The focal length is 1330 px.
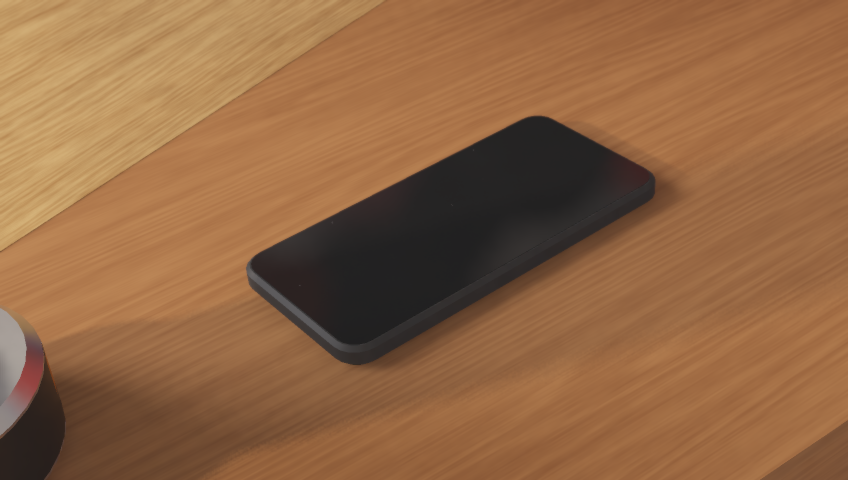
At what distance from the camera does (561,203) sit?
0.469 meters

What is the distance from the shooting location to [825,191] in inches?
18.75

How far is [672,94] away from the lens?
53.8 cm

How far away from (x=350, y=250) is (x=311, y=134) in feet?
0.308

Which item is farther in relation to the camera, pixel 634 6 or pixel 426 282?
pixel 634 6

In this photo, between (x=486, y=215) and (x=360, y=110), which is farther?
(x=360, y=110)

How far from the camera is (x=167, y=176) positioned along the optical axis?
51.9cm

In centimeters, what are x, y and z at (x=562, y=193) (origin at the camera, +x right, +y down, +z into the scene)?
(4.9, -1.7, 47.4)

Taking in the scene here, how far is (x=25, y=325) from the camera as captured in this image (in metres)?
0.397

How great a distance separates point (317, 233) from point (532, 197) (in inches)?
3.05

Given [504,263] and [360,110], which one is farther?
[360,110]

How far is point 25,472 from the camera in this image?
1.231ft

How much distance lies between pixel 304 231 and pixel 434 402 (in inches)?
3.70

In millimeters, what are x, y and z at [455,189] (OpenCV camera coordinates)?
(11, -18, 481)

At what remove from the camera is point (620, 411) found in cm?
39.5

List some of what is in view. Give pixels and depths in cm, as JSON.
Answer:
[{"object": "phone", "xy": [446, 237], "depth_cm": 45.8}]

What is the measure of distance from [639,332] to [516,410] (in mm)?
52

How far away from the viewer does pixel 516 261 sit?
17.53 inches
